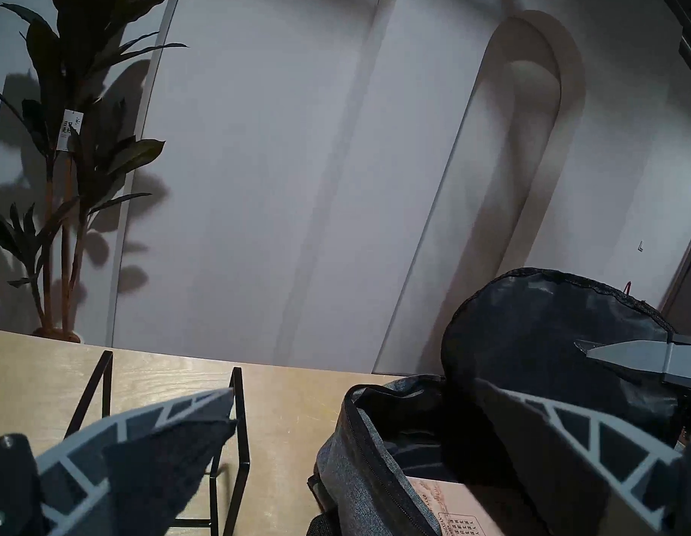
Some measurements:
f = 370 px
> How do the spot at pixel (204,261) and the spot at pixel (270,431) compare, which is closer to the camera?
spot at pixel (270,431)
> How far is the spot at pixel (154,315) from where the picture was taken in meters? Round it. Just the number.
1.7
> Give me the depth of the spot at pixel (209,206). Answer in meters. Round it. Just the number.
1.6
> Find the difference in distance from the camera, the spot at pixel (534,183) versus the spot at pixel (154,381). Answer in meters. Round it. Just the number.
1.7
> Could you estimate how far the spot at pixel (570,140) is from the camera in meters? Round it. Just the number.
2.0
